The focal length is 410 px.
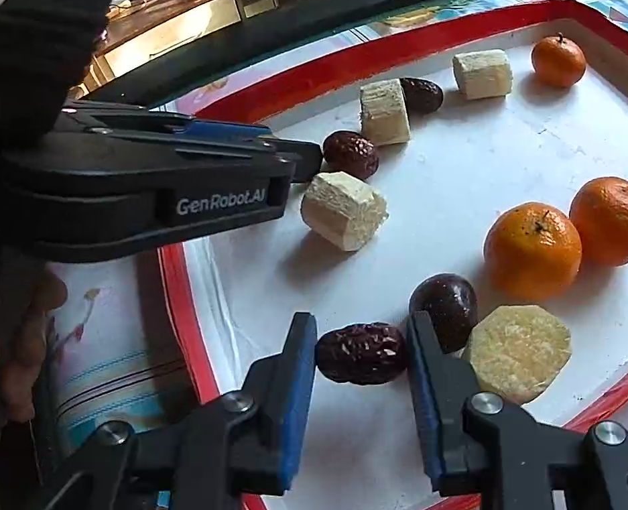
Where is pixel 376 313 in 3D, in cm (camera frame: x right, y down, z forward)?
(2.4, 2.3, 15.8)

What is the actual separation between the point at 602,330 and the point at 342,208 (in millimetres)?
115

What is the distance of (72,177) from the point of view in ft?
0.22

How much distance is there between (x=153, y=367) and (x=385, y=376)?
0.10 m

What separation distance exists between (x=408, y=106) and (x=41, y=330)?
7.71 inches

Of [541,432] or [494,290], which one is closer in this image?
[541,432]

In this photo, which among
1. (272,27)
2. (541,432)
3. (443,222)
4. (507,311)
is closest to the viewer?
(541,432)

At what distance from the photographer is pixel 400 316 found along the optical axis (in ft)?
0.51

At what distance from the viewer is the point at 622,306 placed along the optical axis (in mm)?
134

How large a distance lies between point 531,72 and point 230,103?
18.2 cm

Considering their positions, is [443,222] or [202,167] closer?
[202,167]

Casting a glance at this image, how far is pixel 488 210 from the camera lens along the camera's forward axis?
0.557 feet

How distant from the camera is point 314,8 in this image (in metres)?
0.29

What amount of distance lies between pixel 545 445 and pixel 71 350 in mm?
191

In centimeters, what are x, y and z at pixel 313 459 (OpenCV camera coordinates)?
(-0.2, 7.3, 13.5)

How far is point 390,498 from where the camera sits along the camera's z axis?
12.2 centimetres

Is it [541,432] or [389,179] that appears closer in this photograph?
[541,432]

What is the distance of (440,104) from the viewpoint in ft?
0.66

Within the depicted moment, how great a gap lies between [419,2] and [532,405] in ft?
1.02

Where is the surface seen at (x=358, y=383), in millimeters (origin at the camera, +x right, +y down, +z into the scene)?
(13, 39, 119)

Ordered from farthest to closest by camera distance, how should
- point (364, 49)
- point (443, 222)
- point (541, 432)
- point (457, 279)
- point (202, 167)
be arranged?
point (364, 49) > point (443, 222) > point (457, 279) > point (202, 167) > point (541, 432)

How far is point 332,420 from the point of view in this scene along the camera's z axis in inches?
5.54

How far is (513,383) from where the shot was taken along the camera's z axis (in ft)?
0.33
